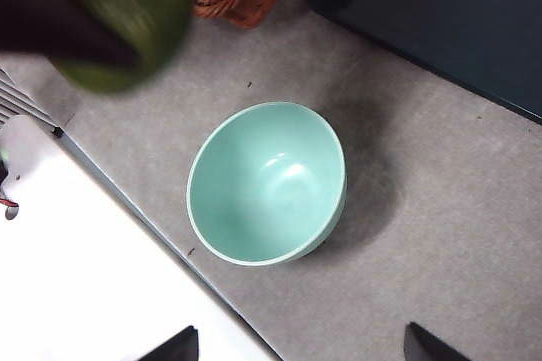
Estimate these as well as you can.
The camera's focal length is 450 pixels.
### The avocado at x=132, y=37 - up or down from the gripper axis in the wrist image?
up

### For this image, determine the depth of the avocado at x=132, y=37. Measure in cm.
14.1

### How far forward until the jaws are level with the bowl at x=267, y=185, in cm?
24.9

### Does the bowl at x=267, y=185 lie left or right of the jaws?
left

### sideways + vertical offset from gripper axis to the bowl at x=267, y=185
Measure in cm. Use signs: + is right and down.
-2.7, 2.6

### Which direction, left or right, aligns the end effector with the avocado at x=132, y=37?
left

